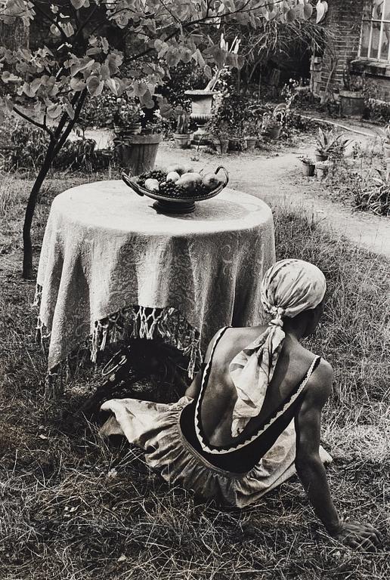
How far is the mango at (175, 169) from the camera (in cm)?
355.3
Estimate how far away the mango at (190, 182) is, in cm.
337.3
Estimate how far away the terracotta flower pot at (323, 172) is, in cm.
875.8
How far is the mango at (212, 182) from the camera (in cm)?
344.9
